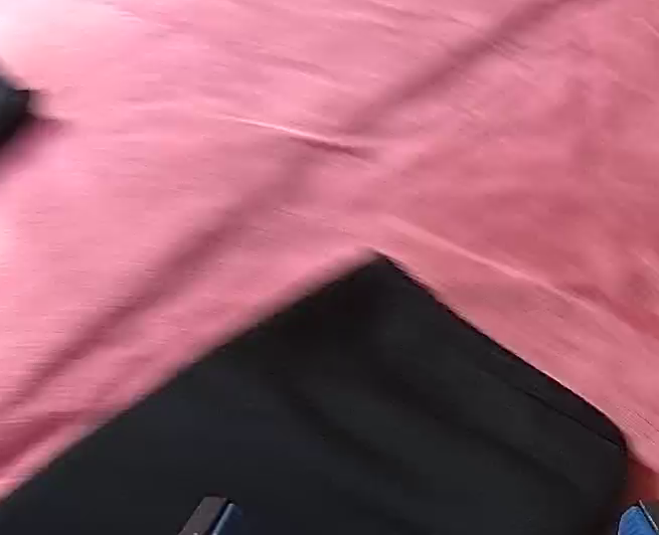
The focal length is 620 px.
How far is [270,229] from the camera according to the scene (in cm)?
29.3

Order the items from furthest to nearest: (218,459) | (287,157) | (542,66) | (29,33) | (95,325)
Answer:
(29,33), (542,66), (287,157), (95,325), (218,459)

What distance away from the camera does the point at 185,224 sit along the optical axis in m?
0.29

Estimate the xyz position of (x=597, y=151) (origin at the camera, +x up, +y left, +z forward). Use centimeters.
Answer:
(6.9, -14.9, 32.6)

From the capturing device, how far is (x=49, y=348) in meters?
0.24

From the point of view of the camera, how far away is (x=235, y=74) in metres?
0.39

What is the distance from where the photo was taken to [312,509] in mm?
186

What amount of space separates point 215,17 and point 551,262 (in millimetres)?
332

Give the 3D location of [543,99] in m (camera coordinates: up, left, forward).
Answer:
(0.110, -0.132, 0.369)

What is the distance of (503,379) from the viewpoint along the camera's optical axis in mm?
211

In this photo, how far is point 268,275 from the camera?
0.904ft

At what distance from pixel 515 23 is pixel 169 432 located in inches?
15.60

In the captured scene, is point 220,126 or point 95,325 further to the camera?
point 220,126

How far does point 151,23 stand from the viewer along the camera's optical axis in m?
0.46

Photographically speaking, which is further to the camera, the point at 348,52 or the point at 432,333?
the point at 348,52

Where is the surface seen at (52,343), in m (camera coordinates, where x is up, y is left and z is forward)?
(-0.029, 0.120, 0.248)

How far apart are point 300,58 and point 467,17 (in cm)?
14.2

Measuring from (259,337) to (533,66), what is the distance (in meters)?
0.29

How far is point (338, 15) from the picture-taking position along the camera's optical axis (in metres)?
0.45

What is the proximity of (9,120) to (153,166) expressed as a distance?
0.11 meters

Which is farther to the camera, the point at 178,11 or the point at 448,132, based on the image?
the point at 178,11

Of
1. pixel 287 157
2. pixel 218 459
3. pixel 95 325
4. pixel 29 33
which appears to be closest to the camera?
pixel 218 459

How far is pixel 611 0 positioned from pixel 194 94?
376 mm
